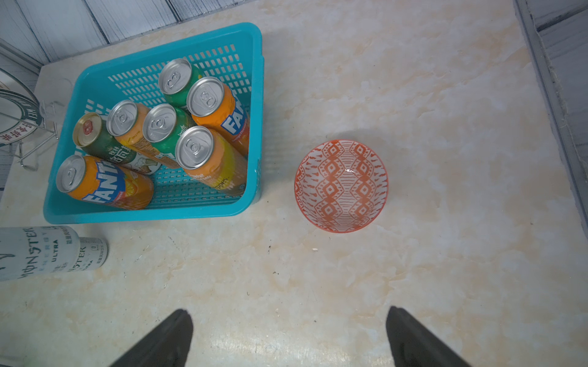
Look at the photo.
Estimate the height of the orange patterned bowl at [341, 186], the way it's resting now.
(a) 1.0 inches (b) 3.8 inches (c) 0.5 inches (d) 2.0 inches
d
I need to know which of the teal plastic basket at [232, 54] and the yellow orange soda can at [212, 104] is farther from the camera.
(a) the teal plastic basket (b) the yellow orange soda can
a
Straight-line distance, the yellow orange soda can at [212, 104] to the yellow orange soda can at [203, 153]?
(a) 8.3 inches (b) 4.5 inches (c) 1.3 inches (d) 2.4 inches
d
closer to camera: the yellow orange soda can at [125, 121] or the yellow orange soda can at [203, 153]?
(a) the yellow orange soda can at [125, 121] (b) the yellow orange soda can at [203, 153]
b
